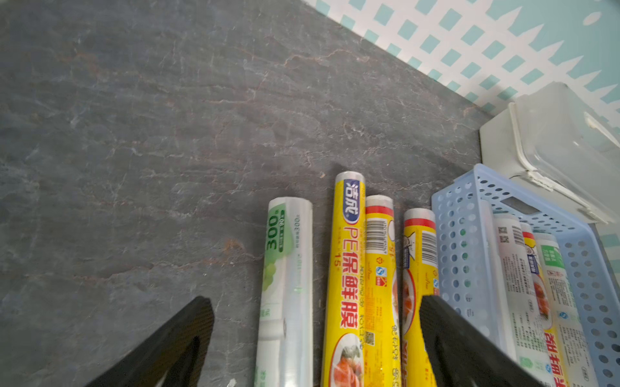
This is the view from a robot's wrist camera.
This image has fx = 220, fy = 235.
Moving straight along its axis, the tool tip reaches the level of the light-blue basket seen at x=459, y=234 after 16 cm.
Lining my fingers up with the light-blue basket seen at x=459, y=234 takes a sideways move of 19 cm right.
